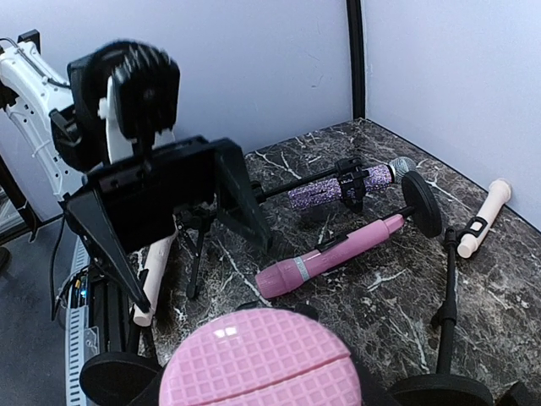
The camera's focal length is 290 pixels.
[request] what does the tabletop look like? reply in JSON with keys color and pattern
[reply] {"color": "dark grey-brown", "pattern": "marble with white veins"}
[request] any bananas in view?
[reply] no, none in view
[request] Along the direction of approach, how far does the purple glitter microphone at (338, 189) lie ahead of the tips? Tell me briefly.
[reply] I'd say 37.4cm.
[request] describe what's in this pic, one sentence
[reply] A black robot gripper and white arm over a dark marbled table with several microphones on it, including pink and purple glittery ones, some held by black stands, with plain pale walls behind.
